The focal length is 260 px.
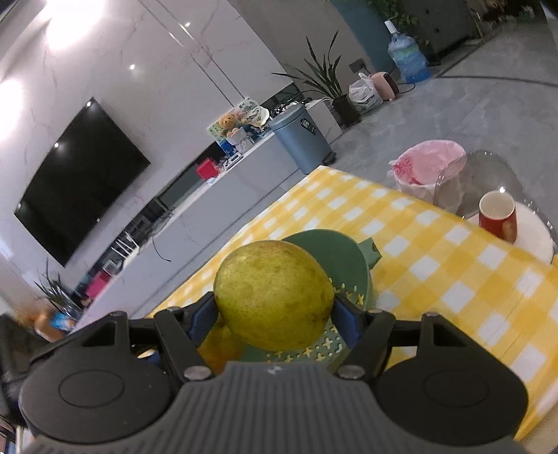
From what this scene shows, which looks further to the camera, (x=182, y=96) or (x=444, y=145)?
(x=182, y=96)

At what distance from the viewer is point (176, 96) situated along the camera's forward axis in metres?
1.555

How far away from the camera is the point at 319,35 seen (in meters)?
1.628

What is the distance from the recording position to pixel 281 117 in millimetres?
1432

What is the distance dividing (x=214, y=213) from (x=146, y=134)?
76.1 centimetres

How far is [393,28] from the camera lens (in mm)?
1457

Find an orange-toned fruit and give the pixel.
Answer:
(216, 345)

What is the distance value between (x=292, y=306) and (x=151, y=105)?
6.230ft

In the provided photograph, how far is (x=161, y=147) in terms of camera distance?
65.62 inches

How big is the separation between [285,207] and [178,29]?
1756 mm

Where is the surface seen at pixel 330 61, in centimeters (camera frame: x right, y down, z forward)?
(44.2, -137.0, 173.4)

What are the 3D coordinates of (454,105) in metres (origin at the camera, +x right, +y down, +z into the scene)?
(1.060, -0.755, 1.140)

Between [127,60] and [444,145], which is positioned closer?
[444,145]

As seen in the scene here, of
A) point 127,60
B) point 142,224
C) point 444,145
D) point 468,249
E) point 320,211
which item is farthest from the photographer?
point 142,224

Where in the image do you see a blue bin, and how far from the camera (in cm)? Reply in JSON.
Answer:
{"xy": [299, 139], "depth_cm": 145.3}

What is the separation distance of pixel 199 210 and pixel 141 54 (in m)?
1.238

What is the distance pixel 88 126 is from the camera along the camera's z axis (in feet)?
4.464

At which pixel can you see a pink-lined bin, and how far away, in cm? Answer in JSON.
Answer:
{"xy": [425, 167], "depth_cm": 68.1}

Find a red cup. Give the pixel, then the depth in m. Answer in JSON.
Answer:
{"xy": [497, 217], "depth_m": 0.346}

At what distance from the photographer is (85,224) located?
1602 mm

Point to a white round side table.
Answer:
(537, 240)

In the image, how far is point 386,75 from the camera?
157.5cm
